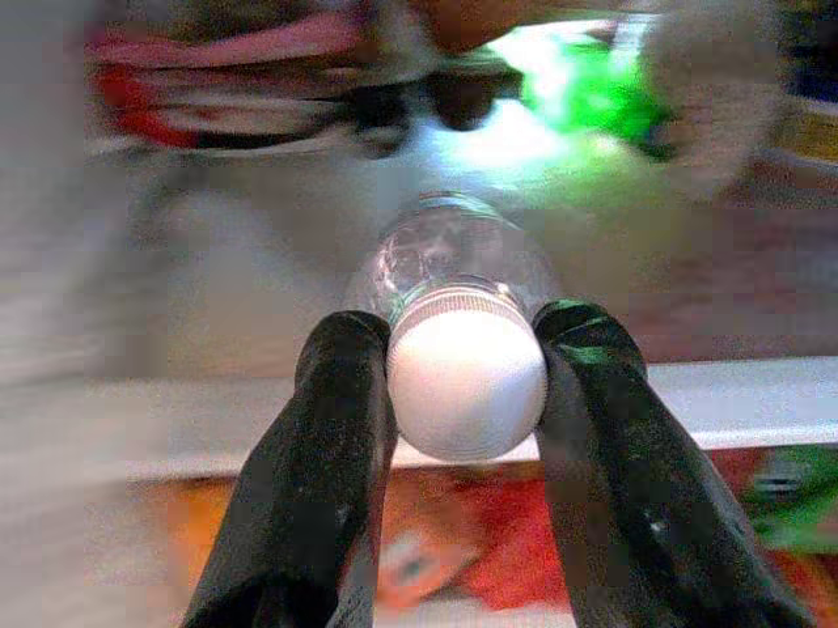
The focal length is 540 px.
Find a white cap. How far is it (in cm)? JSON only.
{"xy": [466, 372], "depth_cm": 8.5}
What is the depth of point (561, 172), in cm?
35.6
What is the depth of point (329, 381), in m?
0.07
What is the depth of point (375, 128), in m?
0.33
